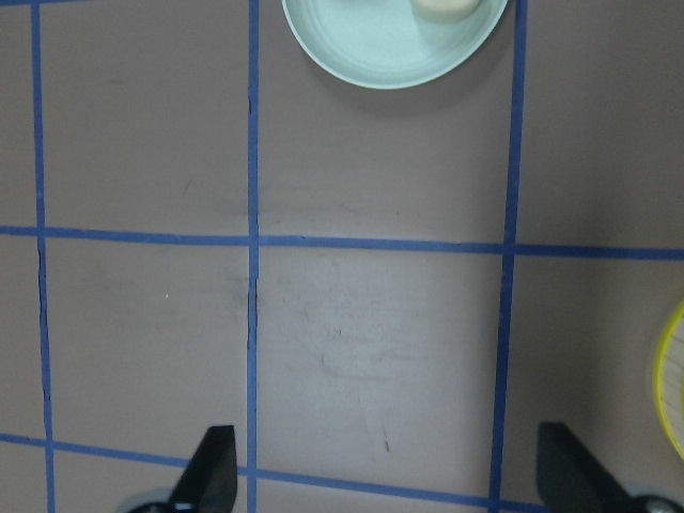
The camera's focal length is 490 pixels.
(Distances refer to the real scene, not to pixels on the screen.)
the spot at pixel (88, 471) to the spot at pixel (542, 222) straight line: 541 mm
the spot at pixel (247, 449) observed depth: 505 mm
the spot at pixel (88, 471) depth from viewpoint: 544 mm
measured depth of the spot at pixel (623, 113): 413 mm
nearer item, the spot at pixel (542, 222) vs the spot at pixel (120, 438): the spot at pixel (542, 222)
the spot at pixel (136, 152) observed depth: 500 mm
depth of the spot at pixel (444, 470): 469 mm
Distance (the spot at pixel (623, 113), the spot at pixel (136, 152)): 453 mm
